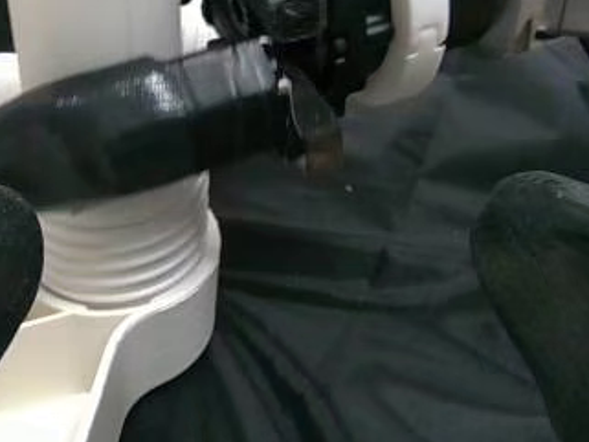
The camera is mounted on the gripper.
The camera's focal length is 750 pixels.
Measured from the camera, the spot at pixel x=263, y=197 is 0.274 m away.
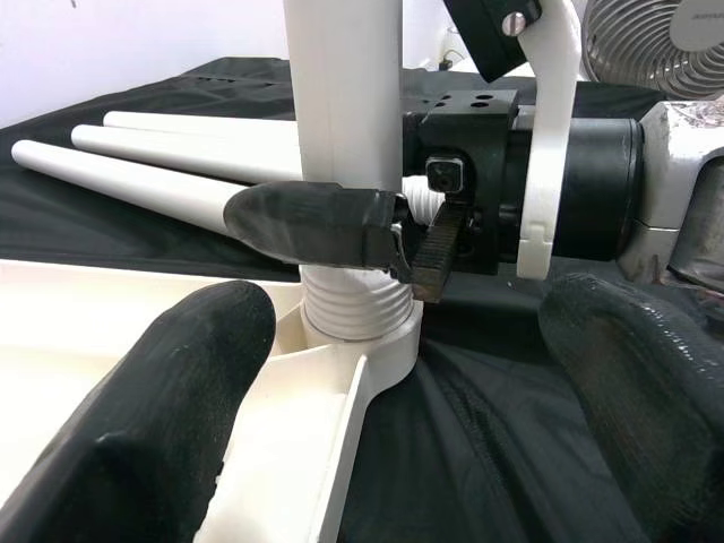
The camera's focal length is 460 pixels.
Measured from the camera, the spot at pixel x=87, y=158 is 0.406 m away.
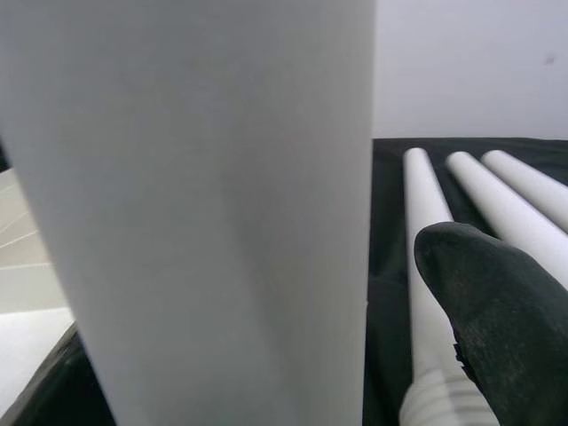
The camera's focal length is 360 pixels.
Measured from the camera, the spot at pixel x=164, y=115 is 0.046 m away.
